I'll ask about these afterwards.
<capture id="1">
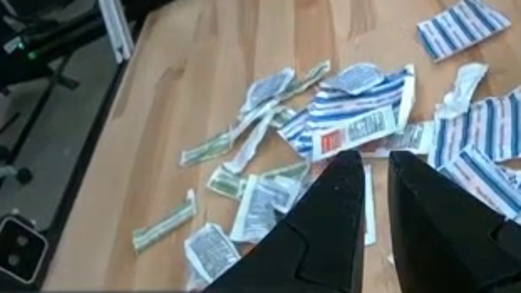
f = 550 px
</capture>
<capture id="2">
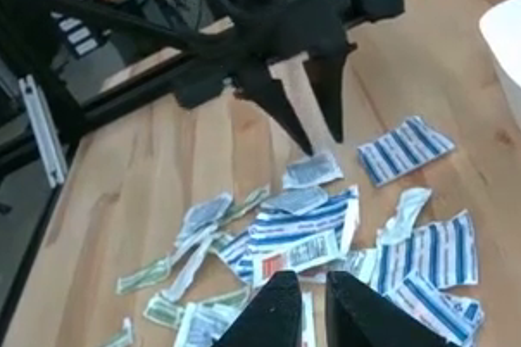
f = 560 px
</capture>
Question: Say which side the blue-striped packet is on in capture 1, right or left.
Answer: right

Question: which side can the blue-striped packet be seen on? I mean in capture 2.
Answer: right

